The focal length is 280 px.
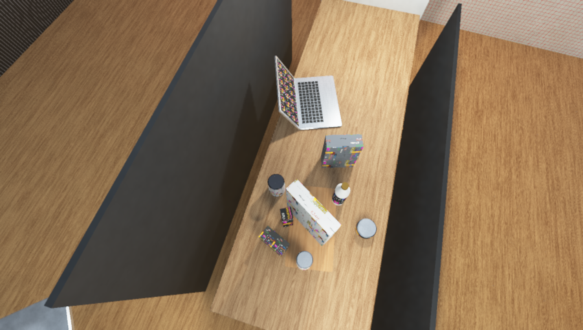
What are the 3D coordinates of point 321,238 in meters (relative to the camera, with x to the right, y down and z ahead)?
(0.118, 0.291, 1.095)

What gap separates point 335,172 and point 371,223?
0.29m

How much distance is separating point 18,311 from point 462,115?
2.98 metres

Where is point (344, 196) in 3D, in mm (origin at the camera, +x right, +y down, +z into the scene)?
(217, 129, 1149)

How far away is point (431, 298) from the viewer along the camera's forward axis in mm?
1039

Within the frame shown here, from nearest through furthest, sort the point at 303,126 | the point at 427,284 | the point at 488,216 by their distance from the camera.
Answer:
1. the point at 427,284
2. the point at 303,126
3. the point at 488,216

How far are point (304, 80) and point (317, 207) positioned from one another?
0.84 m

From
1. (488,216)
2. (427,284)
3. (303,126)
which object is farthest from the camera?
(488,216)

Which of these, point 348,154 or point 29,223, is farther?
point 29,223

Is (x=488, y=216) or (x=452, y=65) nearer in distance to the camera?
(x=452, y=65)

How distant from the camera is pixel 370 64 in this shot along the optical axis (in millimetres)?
1595

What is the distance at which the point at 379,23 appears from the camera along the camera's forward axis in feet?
5.64

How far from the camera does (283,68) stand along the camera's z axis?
1430mm

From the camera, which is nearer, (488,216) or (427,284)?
(427,284)

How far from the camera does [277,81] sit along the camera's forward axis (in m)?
1.32

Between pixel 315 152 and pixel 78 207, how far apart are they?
5.720ft

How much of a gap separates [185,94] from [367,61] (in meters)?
1.09

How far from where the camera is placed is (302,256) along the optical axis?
1075 mm

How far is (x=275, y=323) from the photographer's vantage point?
43.11 inches

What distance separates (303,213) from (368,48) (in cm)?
113.0

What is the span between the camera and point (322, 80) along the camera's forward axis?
5.042 feet

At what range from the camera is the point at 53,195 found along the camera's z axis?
1984 mm

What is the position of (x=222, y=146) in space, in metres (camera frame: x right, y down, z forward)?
(-0.342, -0.094, 1.379)
